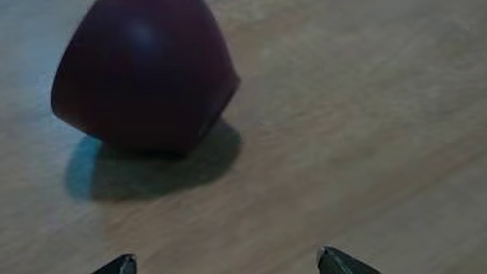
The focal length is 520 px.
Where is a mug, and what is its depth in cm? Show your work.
Pixel: (143, 59)
Edges: (82, 19), (223, 110)
Size in the image = √((223 − 82)² + (110 − 19)²) = 168 px
Physical size ≈ 7.3 cm
Distance from the camera = focal length × physical size / size in the image = 520 × 7.3 / 168 = 22.6 cm
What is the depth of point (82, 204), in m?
0.240
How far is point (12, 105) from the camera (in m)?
0.301
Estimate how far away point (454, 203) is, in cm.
21.8
